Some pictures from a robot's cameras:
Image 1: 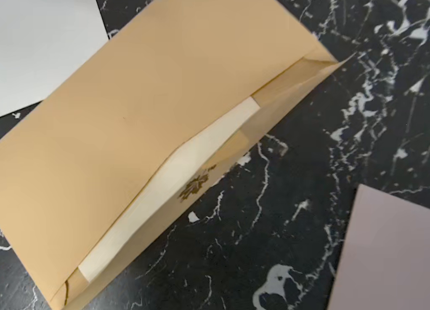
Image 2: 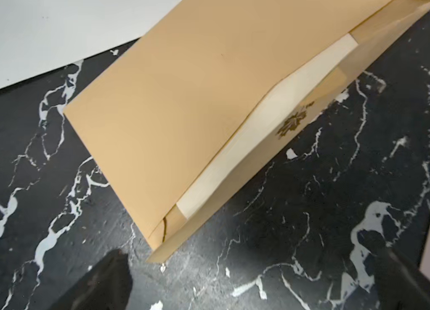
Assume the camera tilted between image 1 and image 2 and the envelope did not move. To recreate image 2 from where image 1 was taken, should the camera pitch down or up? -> down
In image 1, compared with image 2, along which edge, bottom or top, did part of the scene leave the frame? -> bottom
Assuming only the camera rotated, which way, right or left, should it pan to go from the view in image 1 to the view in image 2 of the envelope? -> left
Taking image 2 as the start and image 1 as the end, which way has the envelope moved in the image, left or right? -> left
